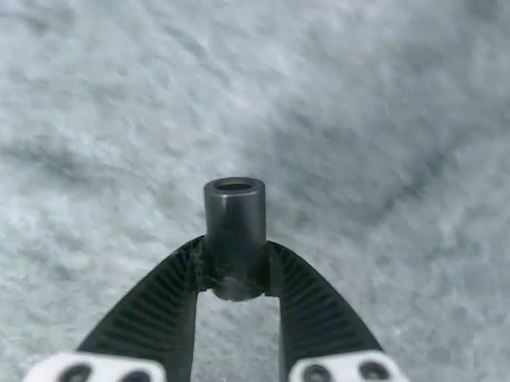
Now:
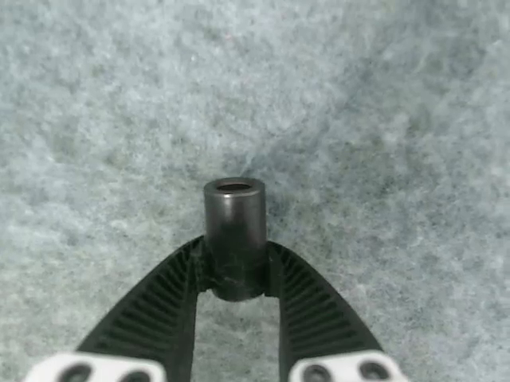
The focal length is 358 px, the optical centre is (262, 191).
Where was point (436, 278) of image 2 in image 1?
[464, 330]
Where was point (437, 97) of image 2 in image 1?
[497, 186]
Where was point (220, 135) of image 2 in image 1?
[297, 202]
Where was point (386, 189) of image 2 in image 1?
[436, 257]
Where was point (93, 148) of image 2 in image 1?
[190, 204]
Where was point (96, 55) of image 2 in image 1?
[200, 129]
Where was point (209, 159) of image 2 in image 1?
[286, 220]
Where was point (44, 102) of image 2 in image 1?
[153, 164]
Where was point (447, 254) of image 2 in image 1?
[478, 313]
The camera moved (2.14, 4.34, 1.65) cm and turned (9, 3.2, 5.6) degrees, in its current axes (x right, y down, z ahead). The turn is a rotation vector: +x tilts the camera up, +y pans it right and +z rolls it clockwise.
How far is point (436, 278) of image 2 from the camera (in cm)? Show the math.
In image 1: (464, 330)
Lens distortion: small
With the camera's turn undone = (464, 330) rotated by (-9, -3.2, -5.6) degrees = (467, 373)
Parallax in y = 373 - 278 = 95 px
Pixels from centre = 373 - 191 = 182 px
Depth = (focal length * move down - pixels from centre * move ahead) / parallax = (358 * 4.34 - 182 * 1.65) / 95 = (1553.72 - 300.3) / 95 = 1253.42 / 95 = 13.2 cm
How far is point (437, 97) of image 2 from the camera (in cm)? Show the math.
In image 1: (497, 186)
Lens distortion: small
With the camera's turn undone = (497, 186) rotated by (-9, -3.2, -5.6) degrees = (472, 220)
Parallax in y = 220 - 97 = 123 px
Pixels from centre = 220 - 191 = 29 px
Depth = (focal length * move down - pixels from centre * move ahead) / parallax = (358 * 4.34 - 29 * 1.65) / 123 = (1553.72 - 47.85) / 123 = 1505.87 / 123 = 12.2 cm
